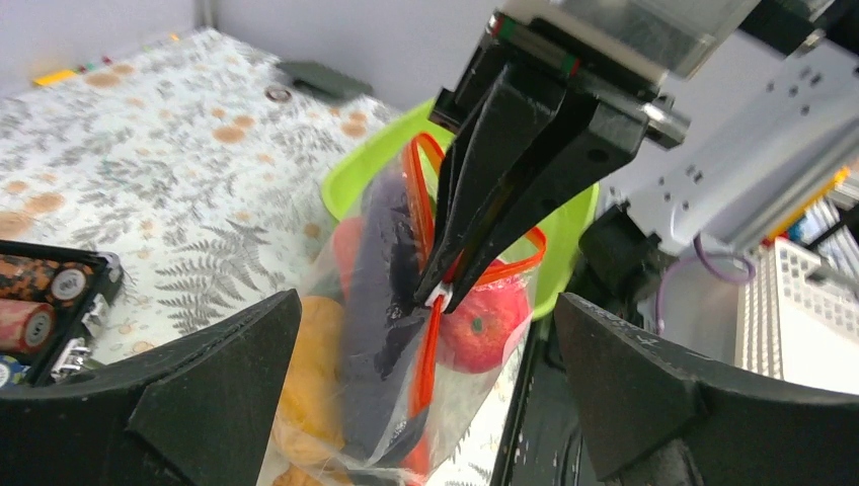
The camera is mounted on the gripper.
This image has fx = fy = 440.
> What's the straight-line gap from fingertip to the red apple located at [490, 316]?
101 millimeters.
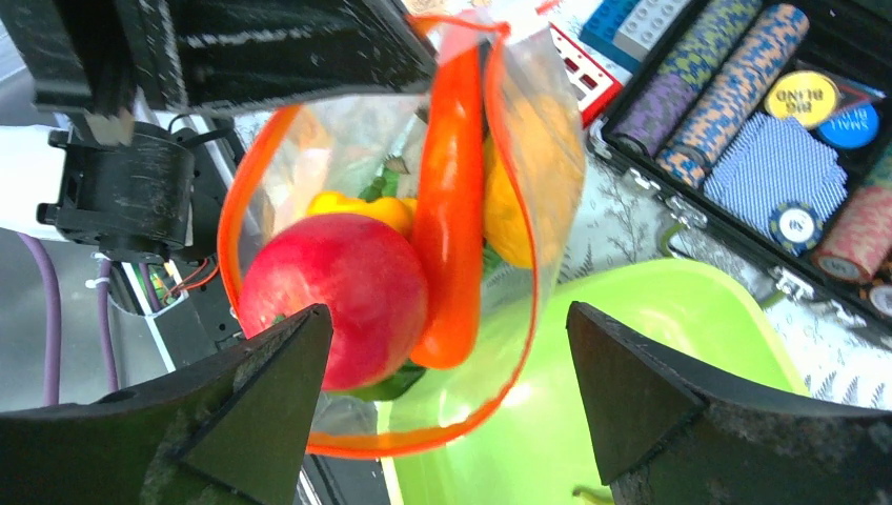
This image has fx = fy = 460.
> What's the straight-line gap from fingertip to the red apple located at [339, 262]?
46 millimeters.
